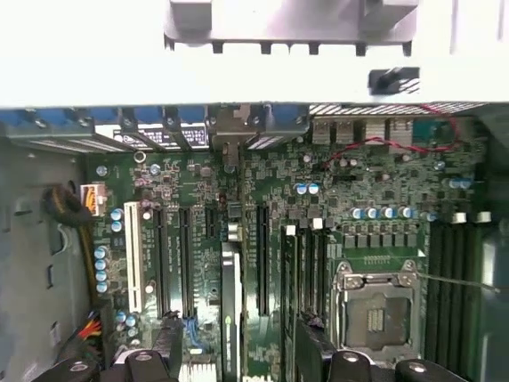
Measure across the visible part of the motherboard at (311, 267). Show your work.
True span ≈ 27.6 cm
Edge pixels: (97, 285), (432, 258)
Span in pixels = √((432 - 97)² + (285 - 258)²) = 336 px
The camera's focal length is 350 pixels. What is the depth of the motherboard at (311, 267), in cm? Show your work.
Distance from the camera = focal length × true span / span in pixels = 350 × 27.6 / 336 = 28.8 cm
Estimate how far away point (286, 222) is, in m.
0.283
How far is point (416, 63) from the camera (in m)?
0.127
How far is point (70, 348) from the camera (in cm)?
22.9
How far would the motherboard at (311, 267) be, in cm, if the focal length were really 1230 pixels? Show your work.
Distance from the camera = focal length × true span / span in pixels = 1230 × 27.6 / 336 = 101.0 cm
